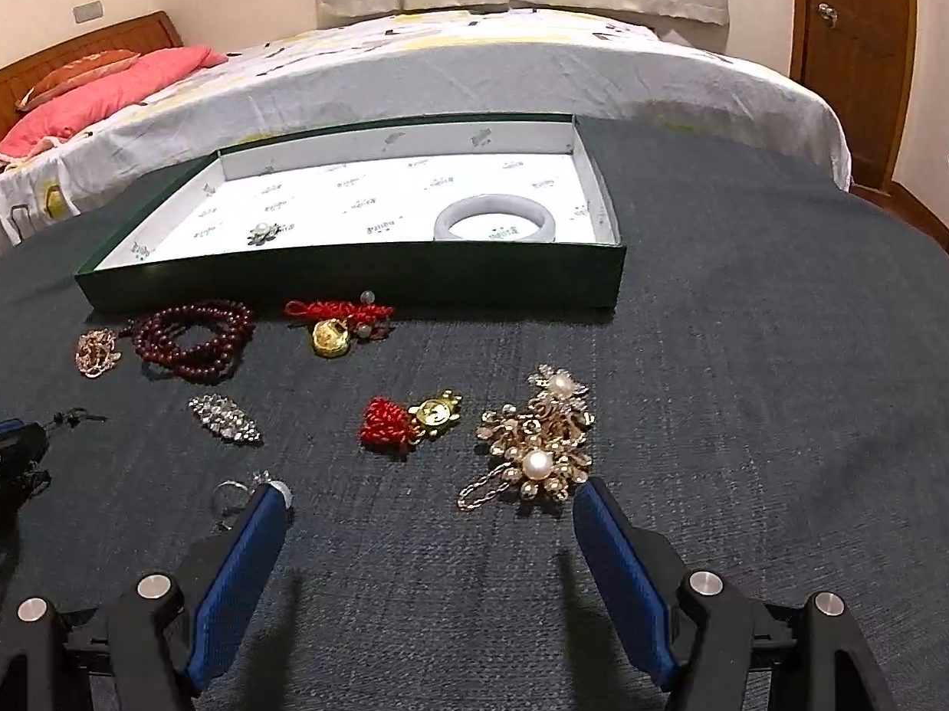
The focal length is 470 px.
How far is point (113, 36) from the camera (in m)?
1.29
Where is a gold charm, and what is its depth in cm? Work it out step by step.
Location: (434, 414)
Edges: (417, 424), (460, 403)
Size in the image = sqrt((460 - 417)^2 + (424 - 403)^2) = 48 px
True size ≈ 1.8 cm
Depth = focal length * true size / size in the image = 470 * 1.8 / 48 = 17.6 cm
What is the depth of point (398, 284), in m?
0.21
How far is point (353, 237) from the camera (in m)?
0.28
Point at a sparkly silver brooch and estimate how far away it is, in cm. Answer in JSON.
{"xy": [217, 411], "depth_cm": 17.9}
